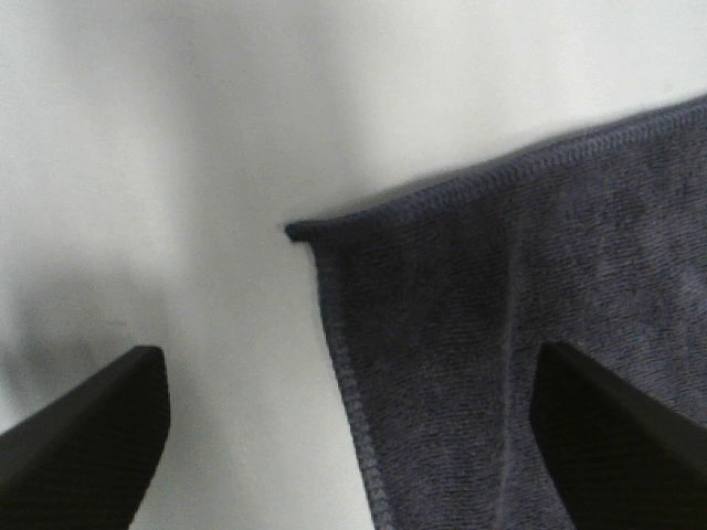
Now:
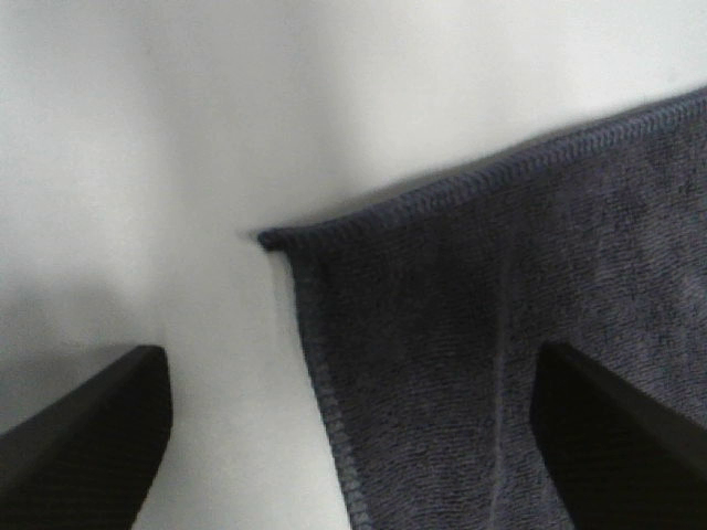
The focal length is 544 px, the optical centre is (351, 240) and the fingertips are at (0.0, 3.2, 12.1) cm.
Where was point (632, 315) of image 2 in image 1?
[633, 309]
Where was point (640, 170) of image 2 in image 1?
[638, 173]
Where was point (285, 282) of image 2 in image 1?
[309, 270]
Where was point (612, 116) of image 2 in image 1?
[611, 123]
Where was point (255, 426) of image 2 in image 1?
[279, 404]
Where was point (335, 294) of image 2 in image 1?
[355, 282]
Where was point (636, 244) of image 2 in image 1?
[636, 242]
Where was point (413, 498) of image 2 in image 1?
[427, 477]
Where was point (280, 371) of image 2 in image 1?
[303, 353]
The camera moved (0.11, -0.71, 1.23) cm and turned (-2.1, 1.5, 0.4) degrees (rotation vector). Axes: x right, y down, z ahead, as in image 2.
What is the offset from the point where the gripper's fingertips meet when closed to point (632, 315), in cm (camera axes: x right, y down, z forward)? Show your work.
Same point in image 1: (633, 309)
Lens distortion: small
With the camera's turn undone = (633, 309) rotated by (2.1, -1.5, -0.4) degrees = (615, 286)
Disparity in y = 286 − 315 = -29 px
Pixels from centre = 286 − 240 = 46 px
Depth = (focal length × move down − pixels from centre × move ahead) ÷ disparity = (544 × (-0.71) − 46 × 1.23) ÷ (-29) = (-386.24 − 56.58) ÷ (-29) = -442.82 ÷ (-29) = 15.3 cm
Right of the camera = (x − centre x) × depth ÷ focal length = (632 − 351) × 15.3 ÷ 544 = 7.9 cm
Down from the camera = (y − centre y) × depth ÷ focal length = (315 − 240) × 15.3 ÷ 544 = 2.1 cm
From the fingertips = (right, down, depth) − fingertips = (7.9, 2.1, 15.3) − (0.0, 3.2, 12.1) = (7.9, -1.1, 3.2) cm
Would the fingertips close on that exact spot? no
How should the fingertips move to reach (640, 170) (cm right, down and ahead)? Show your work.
Same point in image 1: (638, 173)
Lens distortion: small
With the camera's turn undone = (638, 173) rotated by (2.1, -1.5, -0.4) degrees = (621, 152)
Disparity in x = 621 − 640 = -19 px
Pixels from centre = 621 − 351 = 270 px
Depth = (focal length × move right − pixels from centre × move ahead) ÷ disparity = (544 × 0.11 − 270 × 1.23) ÷ (-19) = (59.84 − 332.1) ÷ (-19) = -272.26 ÷ (-19) = 14.3 cm
Right of the camera = (x − centre x) × depth ÷ focal length = (640 − 351) × 14.3 ÷ 544 = 7.6 cm
Down from the camera = (y − centre y) × depth ÷ focal length = (170 − 240) × 14.3 ÷ 544 = -1.8 cm
From the fingertips = (right, down, depth) − fingertips = (7.6, -1.8, 14.3) − (0.0, 3.2, 12.1) = (7.6, -5.0, 2.2) cm
Would the fingertips close on that exact spot? no
